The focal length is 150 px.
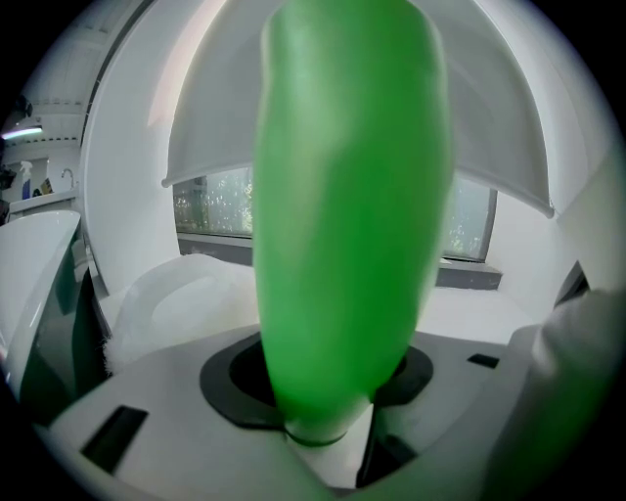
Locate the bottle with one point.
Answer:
[352, 224]

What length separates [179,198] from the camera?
0.469 m

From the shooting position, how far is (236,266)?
0.304 metres

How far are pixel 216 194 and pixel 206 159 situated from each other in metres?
0.295

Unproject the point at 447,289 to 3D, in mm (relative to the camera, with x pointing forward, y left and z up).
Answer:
(230, -268, -80)

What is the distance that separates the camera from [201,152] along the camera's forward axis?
0.608 feet

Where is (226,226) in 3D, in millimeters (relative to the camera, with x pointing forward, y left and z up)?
(442, 286, 75)

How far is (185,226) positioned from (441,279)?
0.821m

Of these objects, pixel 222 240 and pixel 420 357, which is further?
pixel 222 240

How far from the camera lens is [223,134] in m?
0.170

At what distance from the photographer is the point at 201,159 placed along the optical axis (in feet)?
0.618

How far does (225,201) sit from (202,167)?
258mm

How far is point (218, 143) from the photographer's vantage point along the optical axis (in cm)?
17.5

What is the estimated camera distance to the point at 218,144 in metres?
0.175

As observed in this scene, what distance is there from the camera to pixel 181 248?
356mm

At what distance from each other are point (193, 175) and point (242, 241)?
0.186 metres

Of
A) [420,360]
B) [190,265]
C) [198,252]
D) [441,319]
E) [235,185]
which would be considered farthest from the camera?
[235,185]

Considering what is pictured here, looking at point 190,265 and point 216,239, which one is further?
point 216,239
